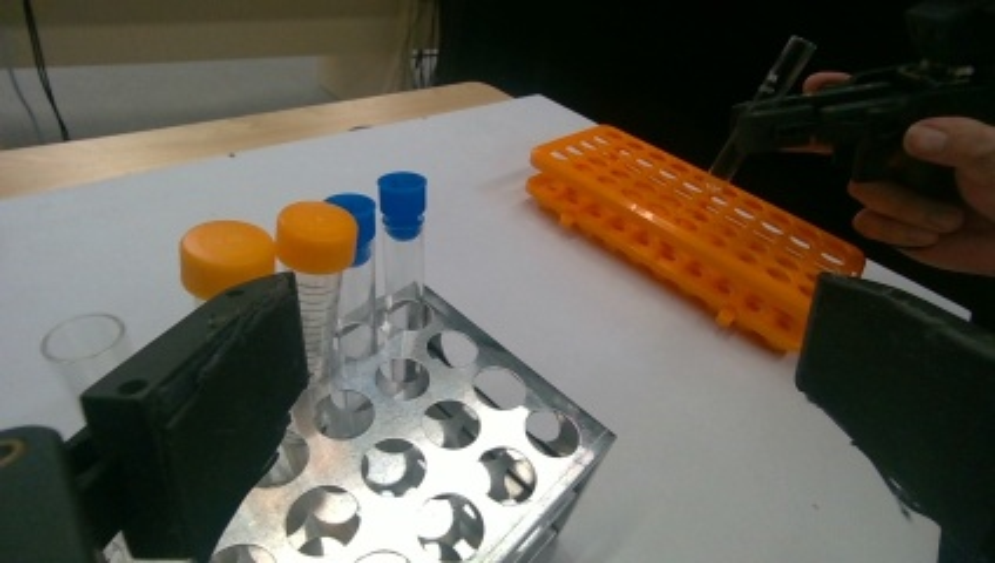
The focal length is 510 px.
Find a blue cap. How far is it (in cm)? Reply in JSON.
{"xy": [402, 184], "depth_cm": 16.8}
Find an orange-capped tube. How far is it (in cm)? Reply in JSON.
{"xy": [226, 247], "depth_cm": 12.0}
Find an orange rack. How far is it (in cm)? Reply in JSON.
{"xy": [740, 254], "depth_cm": 34.6}
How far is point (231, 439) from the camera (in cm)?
6.8
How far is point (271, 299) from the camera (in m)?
0.080
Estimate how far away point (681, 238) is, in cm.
34.8
